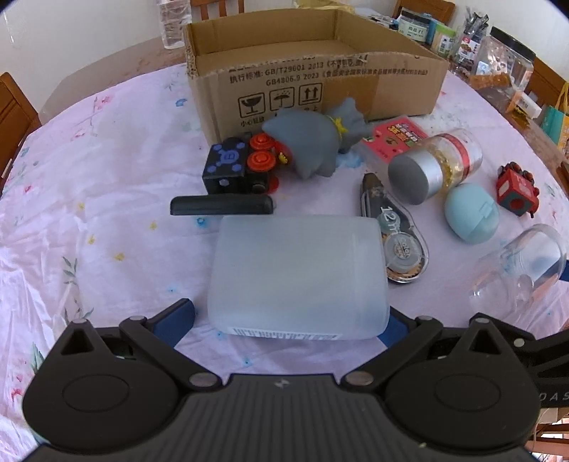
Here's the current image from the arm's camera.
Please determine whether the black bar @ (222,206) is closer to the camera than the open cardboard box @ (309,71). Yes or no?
yes
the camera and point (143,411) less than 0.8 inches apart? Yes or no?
no
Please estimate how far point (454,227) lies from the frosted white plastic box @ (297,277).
approximately 5.3 inches
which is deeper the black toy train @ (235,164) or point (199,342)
the black toy train @ (235,164)
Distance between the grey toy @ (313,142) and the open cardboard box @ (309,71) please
approximately 2.4 inches
